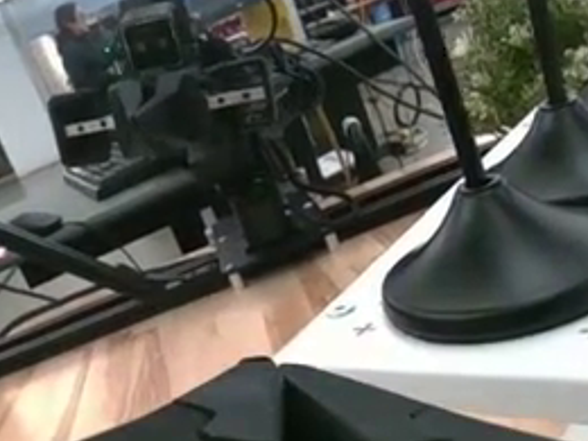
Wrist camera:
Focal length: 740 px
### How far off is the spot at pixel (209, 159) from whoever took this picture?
75.8 cm

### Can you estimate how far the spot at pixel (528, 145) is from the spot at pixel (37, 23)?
431.3 cm

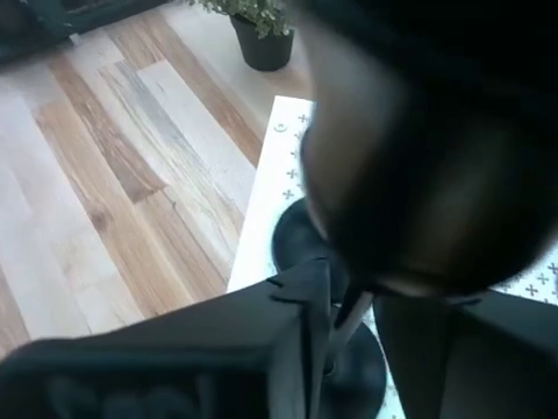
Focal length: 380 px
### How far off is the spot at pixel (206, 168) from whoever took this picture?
44.2 cm

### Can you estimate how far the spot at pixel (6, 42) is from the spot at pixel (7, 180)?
20.1 cm

